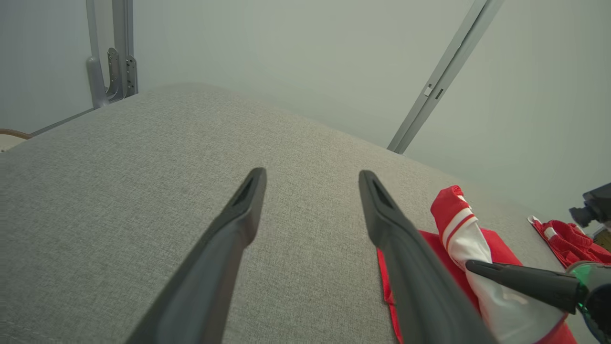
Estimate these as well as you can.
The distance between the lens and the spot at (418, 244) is 72 millimeters.
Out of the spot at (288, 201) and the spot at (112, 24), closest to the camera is the spot at (288, 201).
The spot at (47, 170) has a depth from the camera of 204 millimeters.
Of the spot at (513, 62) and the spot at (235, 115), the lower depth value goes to the spot at (235, 115).
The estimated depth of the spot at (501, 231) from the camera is 373 millimeters.
